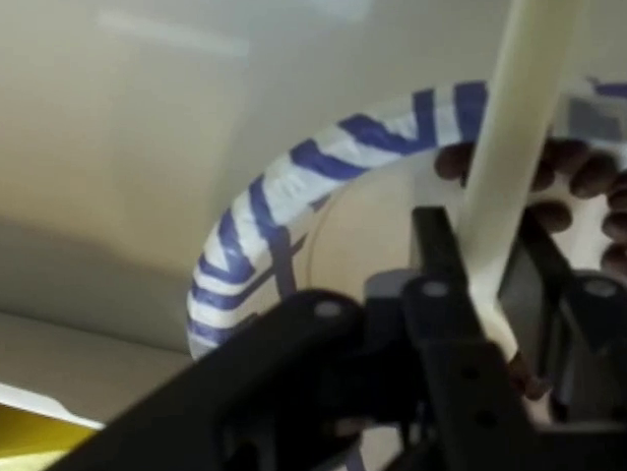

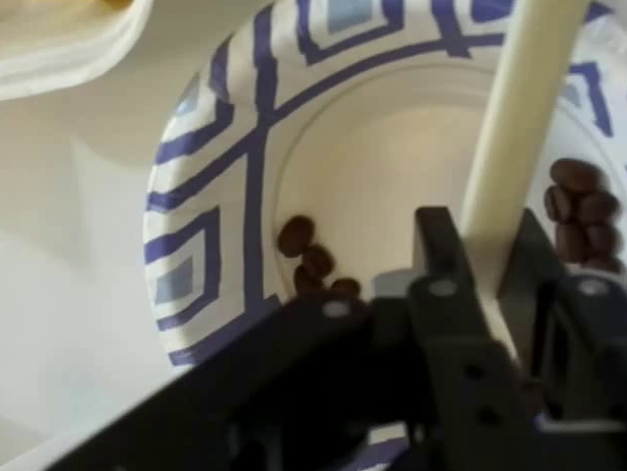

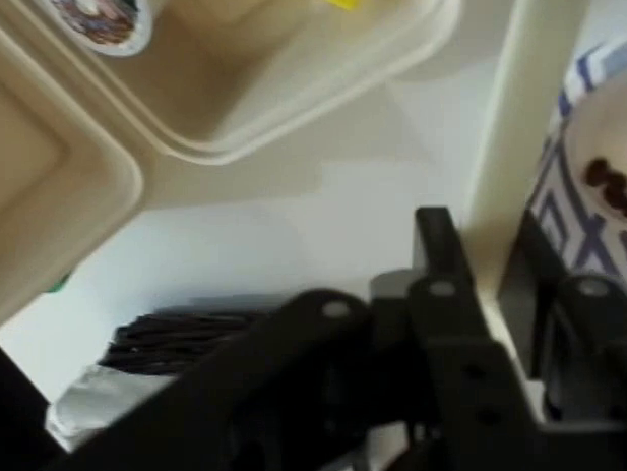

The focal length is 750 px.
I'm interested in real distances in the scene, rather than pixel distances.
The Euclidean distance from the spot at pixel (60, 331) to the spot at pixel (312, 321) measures 0.441 m.
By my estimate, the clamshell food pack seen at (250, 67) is 0.319 m from the camera.
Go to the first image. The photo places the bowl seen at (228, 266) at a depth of 0.157 m.
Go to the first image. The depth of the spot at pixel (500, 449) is 0.083 m.
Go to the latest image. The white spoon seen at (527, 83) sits 0.145 m from the camera.
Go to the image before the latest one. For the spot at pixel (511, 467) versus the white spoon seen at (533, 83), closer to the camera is the spot at pixel (511, 467).
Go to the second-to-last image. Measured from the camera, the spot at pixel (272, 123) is 0.190 m away.
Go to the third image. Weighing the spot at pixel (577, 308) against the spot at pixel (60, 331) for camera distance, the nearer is the spot at pixel (577, 308).
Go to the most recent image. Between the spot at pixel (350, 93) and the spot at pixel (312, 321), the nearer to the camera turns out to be the spot at pixel (312, 321).
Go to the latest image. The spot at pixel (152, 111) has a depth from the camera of 0.311 m.
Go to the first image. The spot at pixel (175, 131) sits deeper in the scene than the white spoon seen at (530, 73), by 0.059 m.
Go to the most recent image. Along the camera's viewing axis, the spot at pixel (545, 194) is 0.298 m out.
